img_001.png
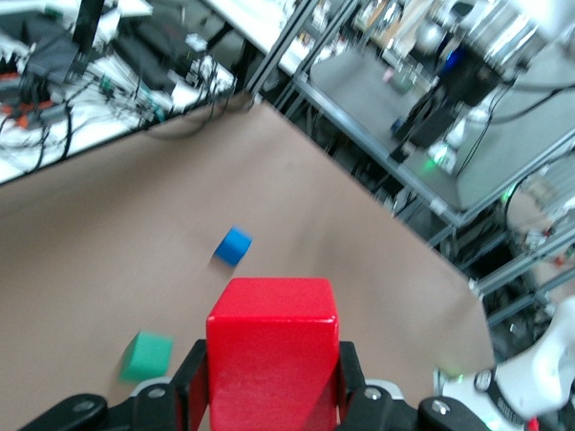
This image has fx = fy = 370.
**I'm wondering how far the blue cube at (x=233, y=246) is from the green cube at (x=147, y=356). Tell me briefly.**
roughly 10.9 in

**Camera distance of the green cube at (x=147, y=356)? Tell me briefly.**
Estimated at 19.6 in.

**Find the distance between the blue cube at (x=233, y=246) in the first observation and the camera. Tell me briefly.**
Depth: 28.7 in.

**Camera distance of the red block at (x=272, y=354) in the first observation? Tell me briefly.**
Maybe 5.5 in.

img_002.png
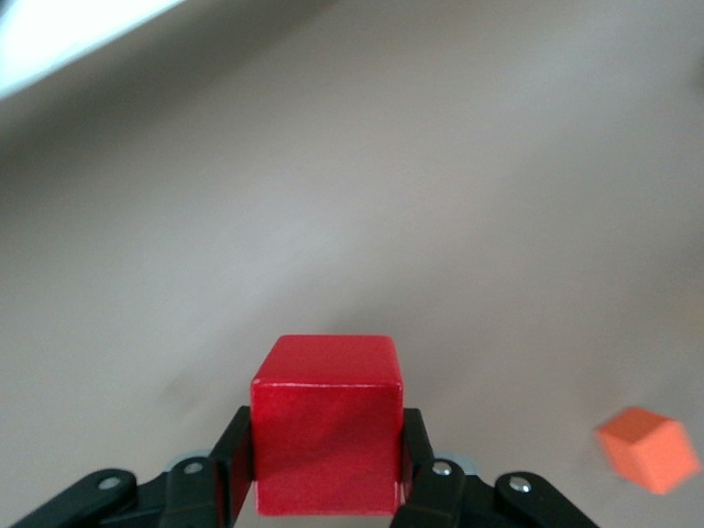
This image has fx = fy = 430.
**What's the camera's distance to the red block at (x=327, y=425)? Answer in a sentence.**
The red block at (x=327, y=425) sits about 5.7 in away.

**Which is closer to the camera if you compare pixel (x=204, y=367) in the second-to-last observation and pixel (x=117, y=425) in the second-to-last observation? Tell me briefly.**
Looks like pixel (x=117, y=425) in the second-to-last observation.

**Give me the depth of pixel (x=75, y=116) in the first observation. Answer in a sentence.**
I'd estimate 30.3 in.

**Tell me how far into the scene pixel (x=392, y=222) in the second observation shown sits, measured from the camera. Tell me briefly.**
Approximately 15.7 in.

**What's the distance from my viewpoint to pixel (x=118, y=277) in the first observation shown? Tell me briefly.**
23.4 in, roughly.

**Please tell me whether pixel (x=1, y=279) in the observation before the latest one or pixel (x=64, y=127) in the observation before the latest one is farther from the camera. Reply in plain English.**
Pixel (x=64, y=127) in the observation before the latest one, I'd say.

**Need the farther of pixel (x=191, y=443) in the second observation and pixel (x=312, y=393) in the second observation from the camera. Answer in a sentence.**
That would be pixel (x=191, y=443) in the second observation.

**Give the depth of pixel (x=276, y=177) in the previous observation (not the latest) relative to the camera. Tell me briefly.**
Around 43.1 in.

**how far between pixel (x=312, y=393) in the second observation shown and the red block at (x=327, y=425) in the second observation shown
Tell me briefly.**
About 0.5 in, straight-line.

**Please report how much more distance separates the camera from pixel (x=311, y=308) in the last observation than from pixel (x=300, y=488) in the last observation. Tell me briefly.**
Roughly 9.3 in farther from the camera.

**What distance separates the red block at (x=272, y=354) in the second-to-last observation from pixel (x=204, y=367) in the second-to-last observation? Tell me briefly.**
1.1 in or so.

